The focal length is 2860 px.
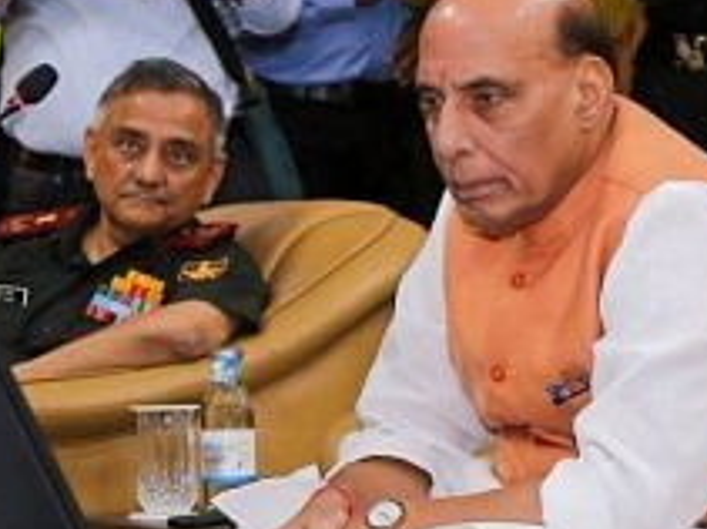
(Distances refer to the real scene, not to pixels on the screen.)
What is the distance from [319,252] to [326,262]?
3cm

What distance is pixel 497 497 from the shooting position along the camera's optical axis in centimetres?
303

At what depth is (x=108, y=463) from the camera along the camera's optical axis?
4262 millimetres

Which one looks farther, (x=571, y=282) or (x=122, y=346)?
(x=122, y=346)

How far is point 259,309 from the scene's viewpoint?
4.48m

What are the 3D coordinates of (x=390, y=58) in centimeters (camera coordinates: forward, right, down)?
(554, 7, -40)

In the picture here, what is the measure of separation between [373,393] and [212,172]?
4.27ft

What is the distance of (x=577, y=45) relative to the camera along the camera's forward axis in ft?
10.3

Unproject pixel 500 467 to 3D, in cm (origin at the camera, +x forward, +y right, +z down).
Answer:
(326, 17, 23)

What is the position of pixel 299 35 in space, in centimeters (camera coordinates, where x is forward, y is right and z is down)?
(552, -10, -44)

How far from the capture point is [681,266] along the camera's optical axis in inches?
117

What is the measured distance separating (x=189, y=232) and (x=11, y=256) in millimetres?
335

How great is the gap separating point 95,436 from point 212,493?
0.95 ft

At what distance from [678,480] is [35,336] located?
1.90 metres

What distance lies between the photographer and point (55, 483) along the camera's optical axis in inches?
75.3

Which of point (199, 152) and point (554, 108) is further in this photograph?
point (199, 152)

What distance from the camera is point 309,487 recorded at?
3.47 metres

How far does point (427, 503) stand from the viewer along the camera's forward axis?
3.04 metres

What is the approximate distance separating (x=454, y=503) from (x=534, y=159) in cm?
39

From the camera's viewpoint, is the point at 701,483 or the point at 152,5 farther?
the point at 152,5

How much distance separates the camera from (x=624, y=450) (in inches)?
116
